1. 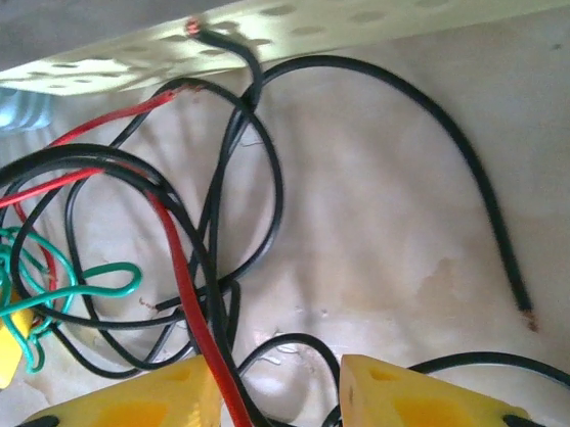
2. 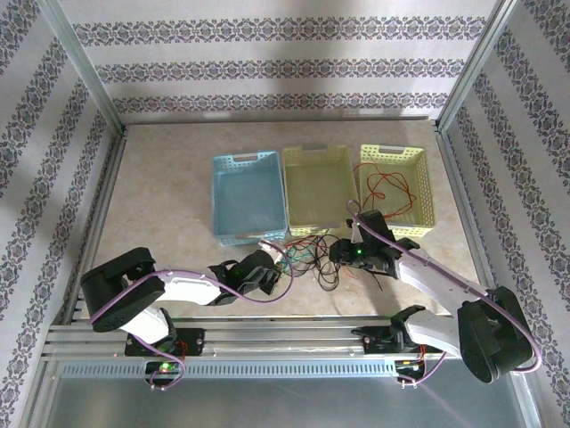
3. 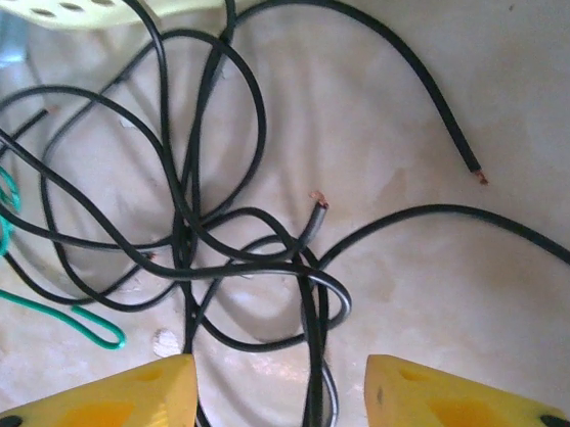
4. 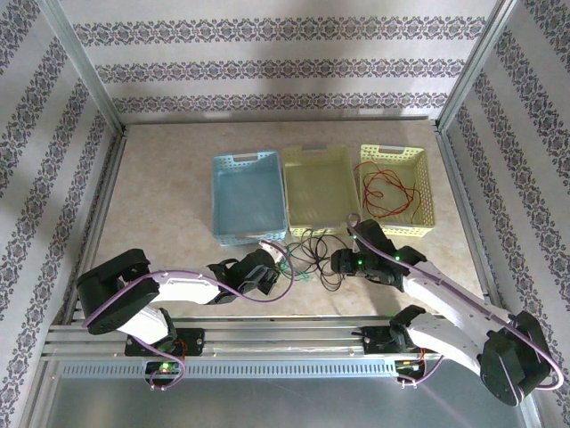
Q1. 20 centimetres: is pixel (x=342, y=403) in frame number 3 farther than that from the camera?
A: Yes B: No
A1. B

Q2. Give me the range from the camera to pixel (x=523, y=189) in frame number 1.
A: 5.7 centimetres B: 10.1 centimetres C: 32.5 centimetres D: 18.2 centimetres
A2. B

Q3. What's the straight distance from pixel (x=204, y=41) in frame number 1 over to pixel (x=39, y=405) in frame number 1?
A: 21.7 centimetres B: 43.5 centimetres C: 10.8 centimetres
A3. A

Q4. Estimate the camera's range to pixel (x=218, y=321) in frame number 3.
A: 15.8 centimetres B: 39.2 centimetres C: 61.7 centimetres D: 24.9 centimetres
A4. A

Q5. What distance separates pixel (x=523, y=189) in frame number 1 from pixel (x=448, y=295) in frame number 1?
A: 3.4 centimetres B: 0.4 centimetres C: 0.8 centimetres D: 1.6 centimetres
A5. A

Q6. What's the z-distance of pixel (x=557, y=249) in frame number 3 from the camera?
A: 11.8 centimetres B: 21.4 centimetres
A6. A

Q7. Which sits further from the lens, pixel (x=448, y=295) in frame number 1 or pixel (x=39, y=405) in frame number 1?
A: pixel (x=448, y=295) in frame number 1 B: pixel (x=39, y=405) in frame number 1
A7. B

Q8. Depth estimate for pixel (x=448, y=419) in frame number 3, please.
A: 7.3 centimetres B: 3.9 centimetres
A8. A

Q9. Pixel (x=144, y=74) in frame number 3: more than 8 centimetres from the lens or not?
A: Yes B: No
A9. A

